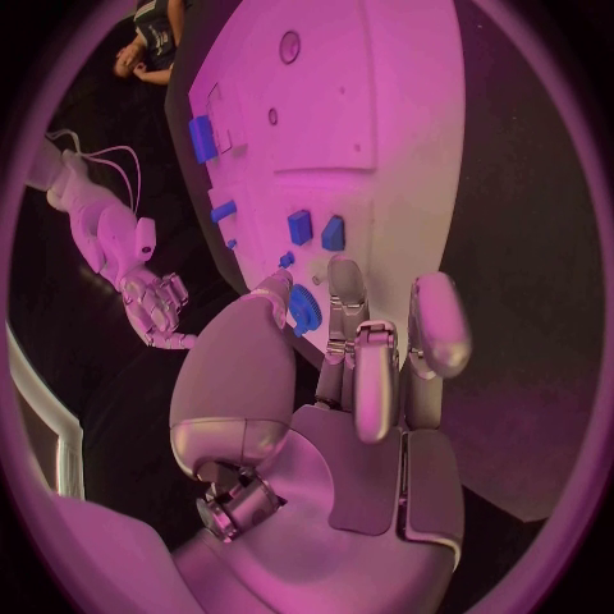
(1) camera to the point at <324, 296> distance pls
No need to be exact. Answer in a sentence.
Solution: It's about 212 millimetres away.
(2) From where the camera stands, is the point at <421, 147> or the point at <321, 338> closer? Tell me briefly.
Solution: Looks like the point at <421, 147>.
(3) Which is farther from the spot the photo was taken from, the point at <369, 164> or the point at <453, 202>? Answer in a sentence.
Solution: The more distant is the point at <369, 164>.
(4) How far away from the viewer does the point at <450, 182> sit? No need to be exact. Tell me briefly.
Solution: About 65 millimetres.
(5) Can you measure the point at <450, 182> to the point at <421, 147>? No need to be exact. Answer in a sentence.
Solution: It's about 22 millimetres.
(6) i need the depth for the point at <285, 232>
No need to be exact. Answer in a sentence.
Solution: Its depth is about 193 millimetres.
